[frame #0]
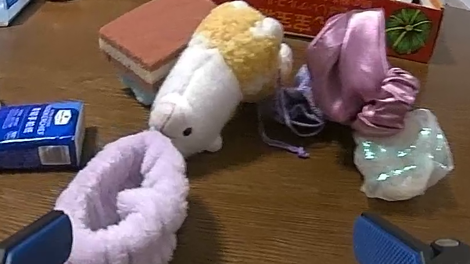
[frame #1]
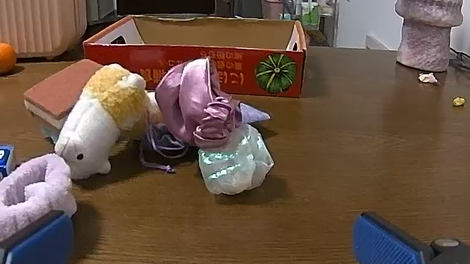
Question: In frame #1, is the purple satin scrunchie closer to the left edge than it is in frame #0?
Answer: Yes

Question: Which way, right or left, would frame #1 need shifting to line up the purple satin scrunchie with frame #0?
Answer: Right

